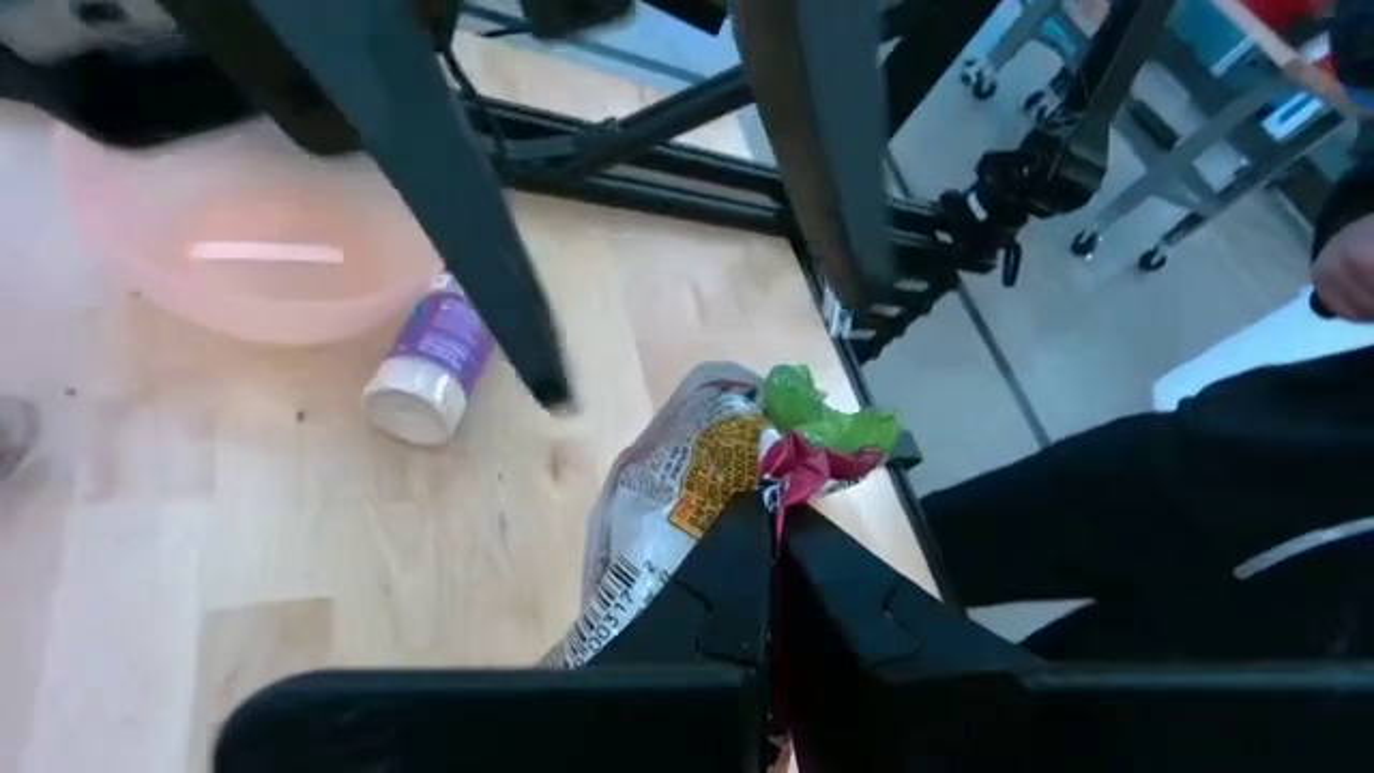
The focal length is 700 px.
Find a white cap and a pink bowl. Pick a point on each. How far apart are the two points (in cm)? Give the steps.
White cap: pixel (413, 396), depth ≈ 32.9 cm
Pink bowl: pixel (265, 237), depth ≈ 38.0 cm
Offset in the image plane ≈ 13.5 cm
Depth offset = 38.0 - 32.9 = 5.1 cm
Straight-line distance = √(offset in the image plane² + depth offset²) = √(13.5² + 5.1²) = 14.4 cm
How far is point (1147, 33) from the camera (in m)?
0.60
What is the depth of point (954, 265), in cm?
74.3
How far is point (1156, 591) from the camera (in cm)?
69.4
